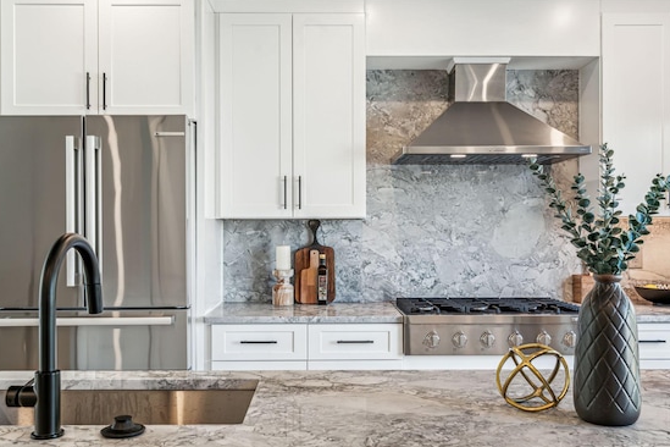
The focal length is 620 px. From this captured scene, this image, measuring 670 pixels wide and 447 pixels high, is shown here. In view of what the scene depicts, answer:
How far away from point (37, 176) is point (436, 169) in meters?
2.06

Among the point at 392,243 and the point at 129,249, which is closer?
the point at 129,249

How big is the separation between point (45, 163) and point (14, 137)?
0.17 meters

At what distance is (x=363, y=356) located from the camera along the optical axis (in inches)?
114

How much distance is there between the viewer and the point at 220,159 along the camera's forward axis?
312cm

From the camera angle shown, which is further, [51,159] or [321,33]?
[321,33]

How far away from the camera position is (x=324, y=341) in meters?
2.90

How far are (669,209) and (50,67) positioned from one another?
3077mm

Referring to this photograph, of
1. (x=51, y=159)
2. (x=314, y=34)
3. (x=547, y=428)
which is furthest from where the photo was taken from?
(x=314, y=34)

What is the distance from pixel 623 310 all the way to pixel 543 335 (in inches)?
68.7

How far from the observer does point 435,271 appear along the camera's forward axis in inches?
138

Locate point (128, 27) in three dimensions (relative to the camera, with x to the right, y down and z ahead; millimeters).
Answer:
(-934, -886, 2788)

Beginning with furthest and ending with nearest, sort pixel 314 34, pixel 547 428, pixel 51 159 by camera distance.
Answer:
pixel 314 34 > pixel 51 159 > pixel 547 428

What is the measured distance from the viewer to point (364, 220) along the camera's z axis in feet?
11.5

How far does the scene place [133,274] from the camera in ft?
8.59

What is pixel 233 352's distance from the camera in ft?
9.47

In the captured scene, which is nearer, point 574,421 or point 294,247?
point 574,421

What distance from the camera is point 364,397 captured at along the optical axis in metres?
1.40

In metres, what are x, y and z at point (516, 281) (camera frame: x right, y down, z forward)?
(1.03, 0.33, 3.52)

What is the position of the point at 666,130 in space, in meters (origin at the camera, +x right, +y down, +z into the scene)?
(1.68, -0.47, 3.17)

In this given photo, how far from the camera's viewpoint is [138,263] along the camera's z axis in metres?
2.63

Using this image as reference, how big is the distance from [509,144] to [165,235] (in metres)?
1.70

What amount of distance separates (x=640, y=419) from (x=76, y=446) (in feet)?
3.52
